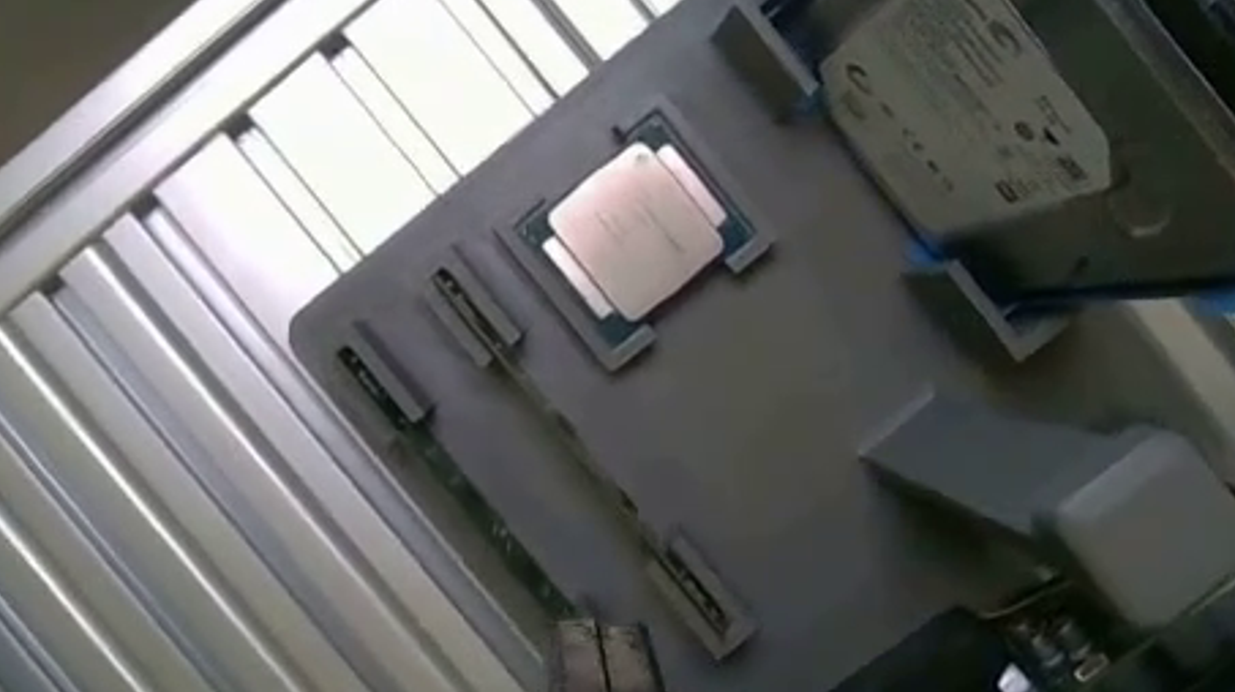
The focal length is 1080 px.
Suppose a pointer is wrongly resting on the silver processor instead of the hard drive. To fix it, should it slide left or right in the picture?
Right
Switching sharp focus from the hard drive to the silver processor, should the focus distance move farther or nearer?
Farther
Which way would a fan aimed from the hard drive at the silver processor push the air, right or left as seen by the camera?
Left
If this image were projected onto a see-through screen, is the grey tray near (862, 374) on the left or right for viewers on the projector's side?
Right
Subtracting the camera distance of the ram from that of the hard drive, is the result positive or negative?
Negative
